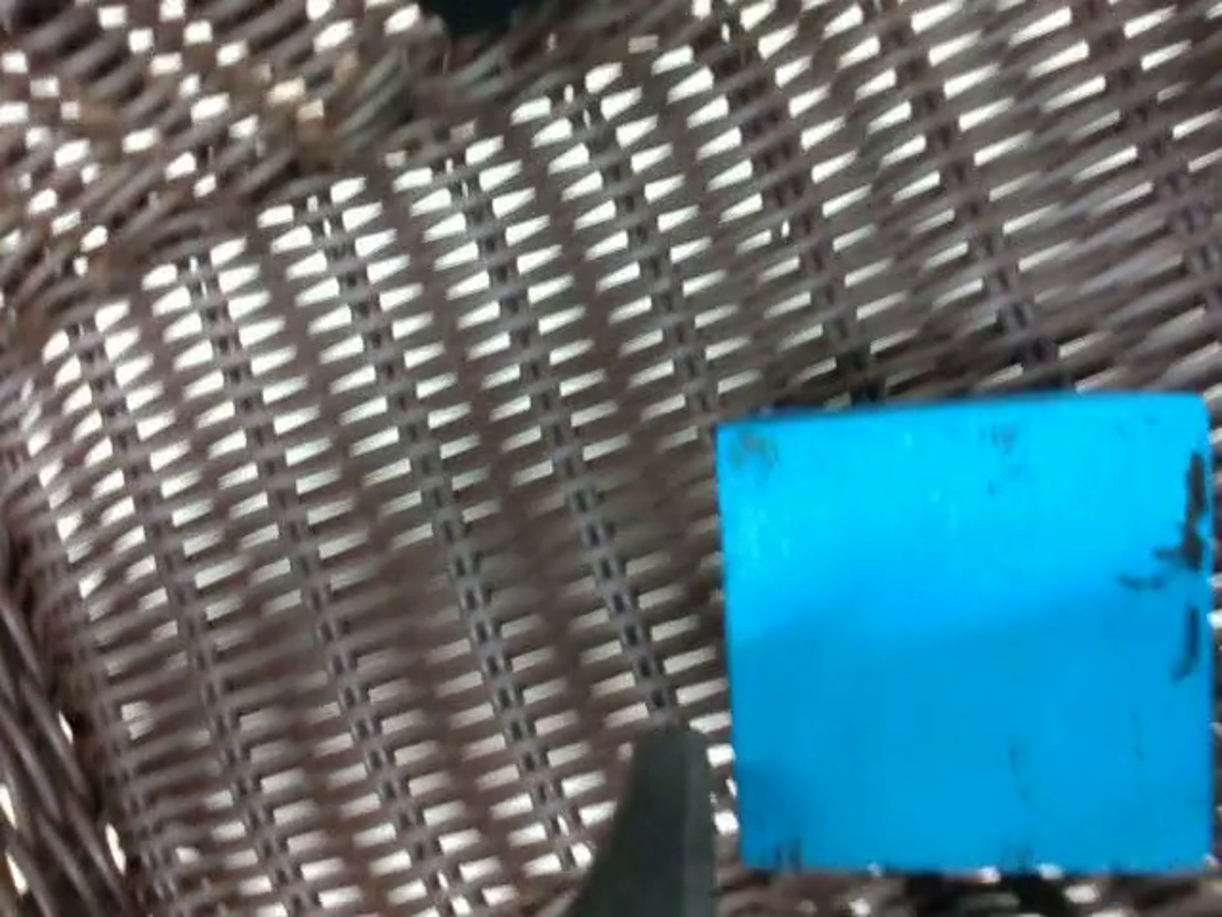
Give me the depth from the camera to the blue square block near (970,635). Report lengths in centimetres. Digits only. 12.1
